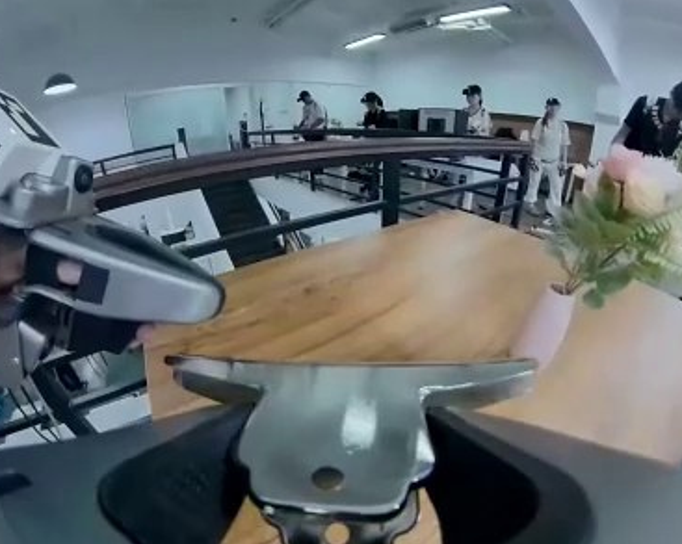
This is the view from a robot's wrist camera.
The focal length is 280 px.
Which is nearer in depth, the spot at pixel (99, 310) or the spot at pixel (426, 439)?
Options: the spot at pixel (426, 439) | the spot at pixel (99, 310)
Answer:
the spot at pixel (426, 439)
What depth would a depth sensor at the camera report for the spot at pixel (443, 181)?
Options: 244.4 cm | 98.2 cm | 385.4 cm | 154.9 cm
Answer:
244.4 cm
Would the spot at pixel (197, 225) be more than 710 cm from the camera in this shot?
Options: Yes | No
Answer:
No
